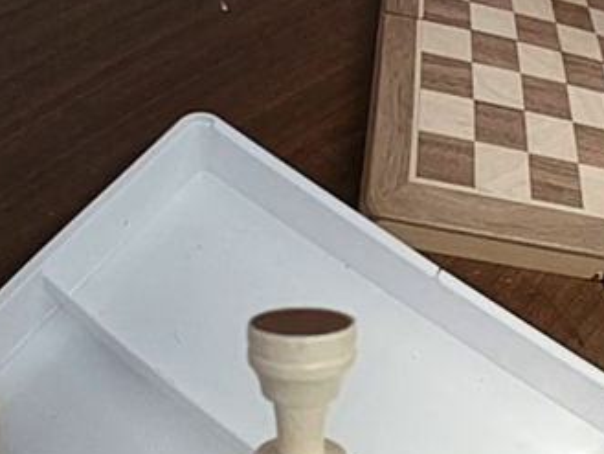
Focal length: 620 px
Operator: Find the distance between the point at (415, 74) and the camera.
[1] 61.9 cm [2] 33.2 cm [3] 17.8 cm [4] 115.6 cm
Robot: [2]
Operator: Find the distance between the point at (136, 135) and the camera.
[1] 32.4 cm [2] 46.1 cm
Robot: [1]
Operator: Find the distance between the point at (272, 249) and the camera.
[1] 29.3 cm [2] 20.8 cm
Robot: [1]
